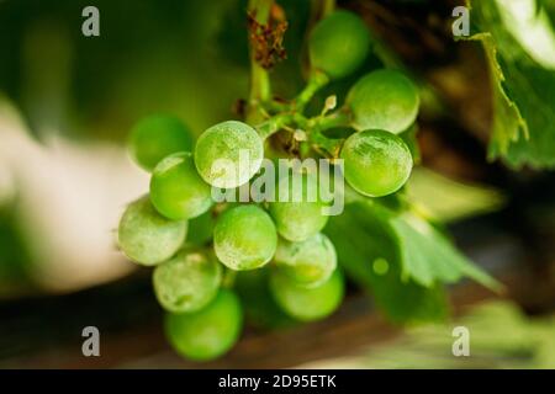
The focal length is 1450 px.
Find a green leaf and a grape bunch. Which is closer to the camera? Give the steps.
Green leaf: pixel (381, 266), depth ≈ 31.1 cm
Grape bunch: pixel (263, 228), depth ≈ 24.6 cm
Depths: 24.6 < 31.1
Closer: grape bunch
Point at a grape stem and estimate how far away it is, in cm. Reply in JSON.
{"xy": [310, 90], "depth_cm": 26.4}
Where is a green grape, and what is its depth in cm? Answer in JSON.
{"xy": [206, 328], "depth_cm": 28.9}
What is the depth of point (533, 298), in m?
0.377
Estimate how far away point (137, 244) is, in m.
0.257
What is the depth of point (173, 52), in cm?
38.7
